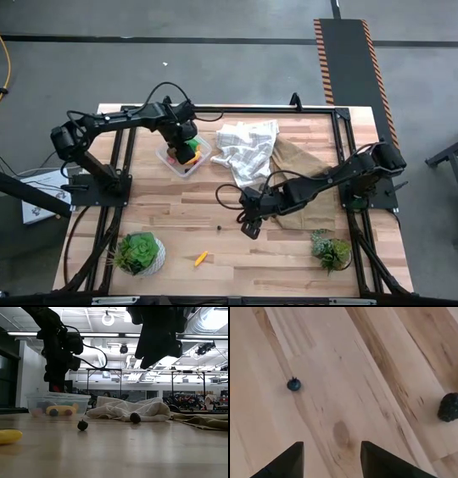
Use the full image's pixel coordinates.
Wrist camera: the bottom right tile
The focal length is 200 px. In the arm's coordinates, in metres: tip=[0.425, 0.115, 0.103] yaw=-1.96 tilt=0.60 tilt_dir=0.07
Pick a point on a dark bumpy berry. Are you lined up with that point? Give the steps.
Dark bumpy berry: at (454, 406)
Going straight down, the gripper lands at: (355, 449)
Error right in the picture ~ 0.088 m
Error up in the picture ~ 0.037 m
Picture right, in the arm's axes = (cos(yaw), sin(yaw)) = (cos(-1.96), sin(-1.96)) = (-0.379, -0.925)
Picture up, in the arm's axes = (-sin(yaw), cos(yaw)) = (0.925, -0.379)
Move = error right * picture right + error up * picture up = 0.088 * (-0.379, -0.925) + 0.037 * (0.925, -0.379) = (0.001, -0.095) m
Target = tip + move = (0.425, 0.115) + (0.001, -0.095) = (0.426, 0.020) m
Distance to move = sqrt(0.001**2 + (-0.095)**2) = 0.095 m
Lined up (within 0.02 m)? 0.095 >= 0.02, so no
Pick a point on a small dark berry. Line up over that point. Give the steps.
Small dark berry: at (293, 384)
Going straight down, the gripper lands at: (355, 449)
Error right in the picture ~ -0.064 m
Error up in the picture ~ 0.070 m
Picture right, in the arm's axes = (cos(yaw), sin(yaw)) = (cos(-1.96), sin(-1.96)) = (-0.379, -0.925)
Picture up, in the arm's axes = (-sin(yaw), cos(yaw)) = (0.925, -0.379)
Move = error right * picture right + error up * picture up = -0.064 * (-0.379, -0.925) + 0.070 * (0.925, -0.379) = (0.089, 0.033) m
Target = tip + move = (0.425, 0.115) + (0.089, 0.033) = (0.514, 0.148) m
Distance to move = sqrt(0.089**2 + 0.033**2) = 0.095 m
Lined up already (within 0.02 m)? 0.095 >= 0.02, so no
